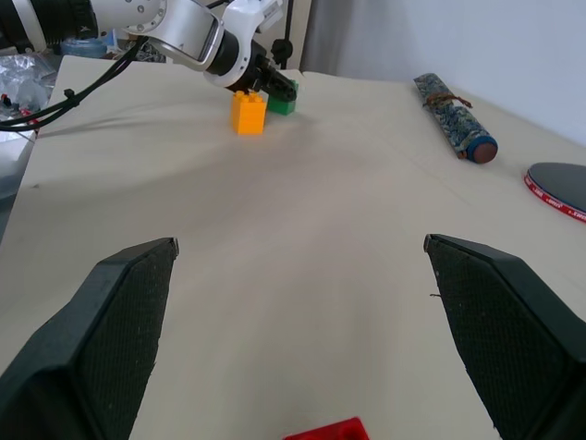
From where the picture was taken, point [130, 367] is about 7 cm away.
Seen from the camera, point [318, 351] lies at a depth of 20 cm.
Point [189, 12] is at a depth of 32 cm.
From the viewpoint of this photo, point [139, 249] is 8 cm away.
